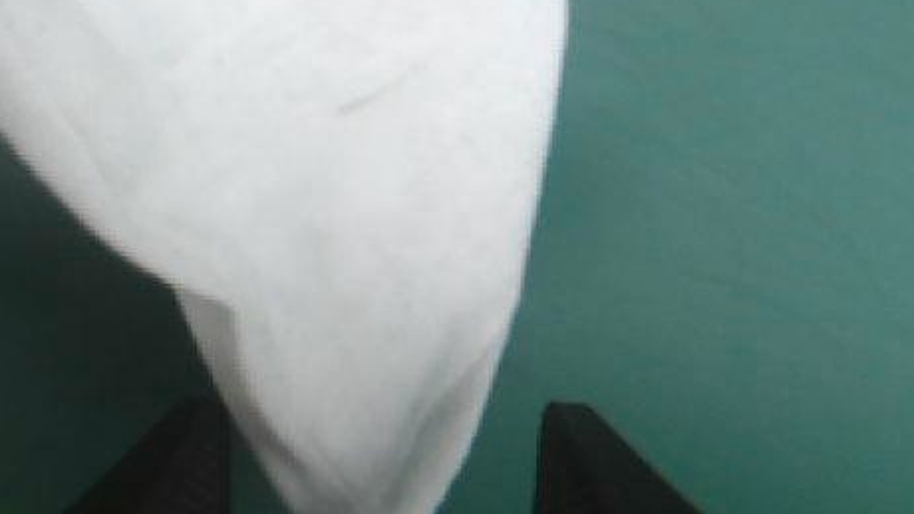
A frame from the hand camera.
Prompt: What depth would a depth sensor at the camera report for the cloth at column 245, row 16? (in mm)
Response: 122 mm.

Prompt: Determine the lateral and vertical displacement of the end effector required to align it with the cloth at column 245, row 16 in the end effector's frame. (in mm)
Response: Left by 17 mm, up by 53 mm.

